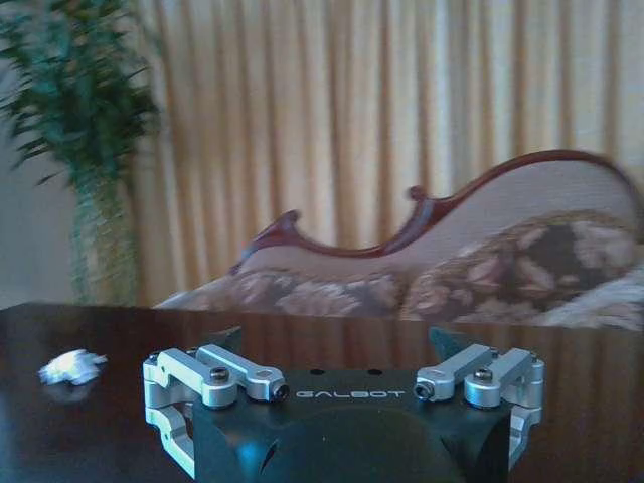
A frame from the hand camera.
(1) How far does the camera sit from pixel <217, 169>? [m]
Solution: 2.50 m
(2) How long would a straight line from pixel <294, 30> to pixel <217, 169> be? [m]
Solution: 0.94 m
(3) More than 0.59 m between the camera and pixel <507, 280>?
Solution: Yes
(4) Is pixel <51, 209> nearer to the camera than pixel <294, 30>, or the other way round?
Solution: Pixel <294, 30>
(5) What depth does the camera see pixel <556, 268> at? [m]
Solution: 1.25 m
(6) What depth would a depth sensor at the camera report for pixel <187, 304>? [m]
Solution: 1.48 m
